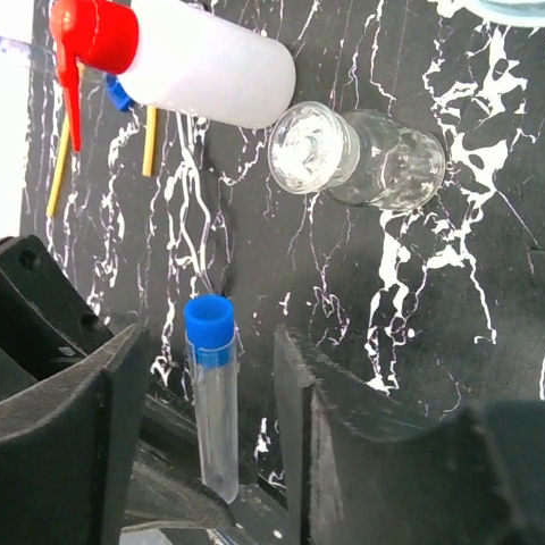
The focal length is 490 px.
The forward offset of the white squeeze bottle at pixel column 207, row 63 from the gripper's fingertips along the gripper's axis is 7 inches.
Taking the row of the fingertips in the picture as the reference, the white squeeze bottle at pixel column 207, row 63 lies above it.
